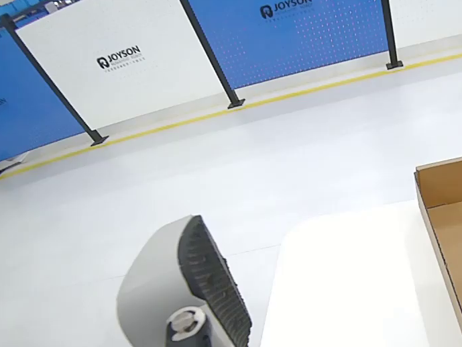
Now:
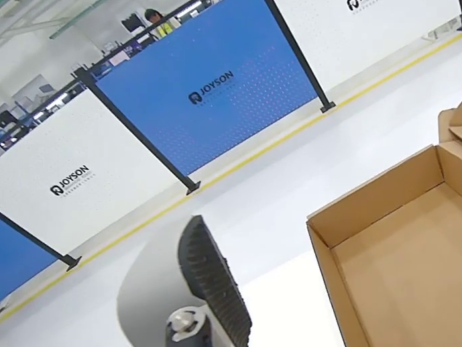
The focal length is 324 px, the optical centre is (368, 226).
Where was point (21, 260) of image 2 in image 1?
[48, 120]
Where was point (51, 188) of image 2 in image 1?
[98, 59]
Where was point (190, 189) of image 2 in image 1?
[232, 104]
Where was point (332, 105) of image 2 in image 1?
[399, 64]
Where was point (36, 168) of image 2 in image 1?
[87, 35]
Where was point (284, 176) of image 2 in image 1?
[331, 121]
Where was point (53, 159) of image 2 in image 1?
[108, 30]
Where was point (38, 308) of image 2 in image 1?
[53, 174]
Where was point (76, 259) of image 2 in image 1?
[102, 137]
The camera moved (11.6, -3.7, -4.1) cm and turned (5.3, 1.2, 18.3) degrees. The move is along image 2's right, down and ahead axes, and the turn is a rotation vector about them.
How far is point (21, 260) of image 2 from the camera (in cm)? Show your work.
Match in image 1: (48, 120)
Lens distortion: too large to triangulate
Depth by eye ≈ 255.3 cm
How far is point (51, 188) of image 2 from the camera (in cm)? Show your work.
Match in image 1: (98, 59)
Lens distortion: too large to triangulate
Depth by eye ≈ 235.6 cm
